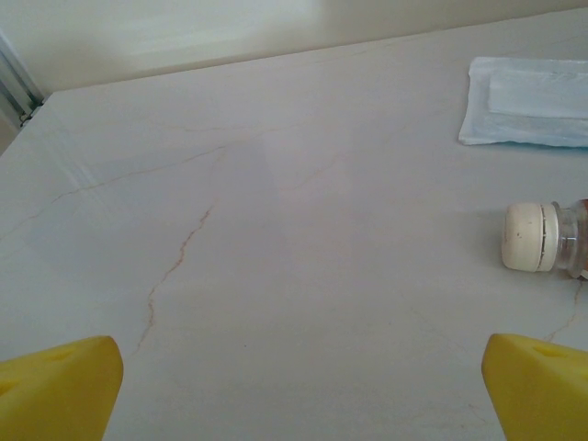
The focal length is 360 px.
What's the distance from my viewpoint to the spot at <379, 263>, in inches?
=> Close to 7.5 in.
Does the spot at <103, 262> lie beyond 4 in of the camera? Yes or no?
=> yes
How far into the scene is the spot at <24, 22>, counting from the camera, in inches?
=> I'd estimate 15.1 in.
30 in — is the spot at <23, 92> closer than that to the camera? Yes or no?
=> yes
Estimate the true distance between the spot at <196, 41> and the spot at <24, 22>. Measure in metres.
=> Close to 0.180 m.
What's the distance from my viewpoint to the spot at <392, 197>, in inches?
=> Close to 8.6 in.
